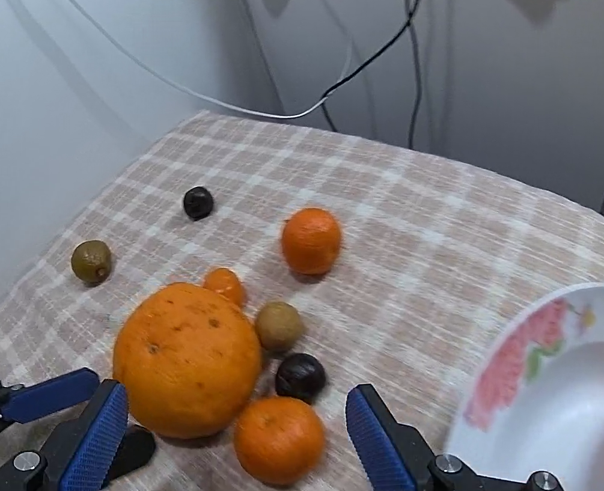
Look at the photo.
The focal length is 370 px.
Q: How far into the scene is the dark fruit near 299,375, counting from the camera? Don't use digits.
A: six inches
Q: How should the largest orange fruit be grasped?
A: Gently, with a wide, even grip.
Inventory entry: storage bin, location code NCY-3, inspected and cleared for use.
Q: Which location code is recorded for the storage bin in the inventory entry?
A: The recorded location code is NCY-3.
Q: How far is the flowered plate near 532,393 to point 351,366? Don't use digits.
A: four inches
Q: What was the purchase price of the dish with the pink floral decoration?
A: The photo cannot show its price.
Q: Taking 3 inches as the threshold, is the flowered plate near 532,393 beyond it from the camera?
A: yes
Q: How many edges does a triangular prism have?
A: A triangular prism has nine edges.
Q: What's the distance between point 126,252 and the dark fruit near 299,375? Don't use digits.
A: seven inches
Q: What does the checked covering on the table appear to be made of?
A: It appears to be made of woven fabric, although a printed plastic imitation is possible.
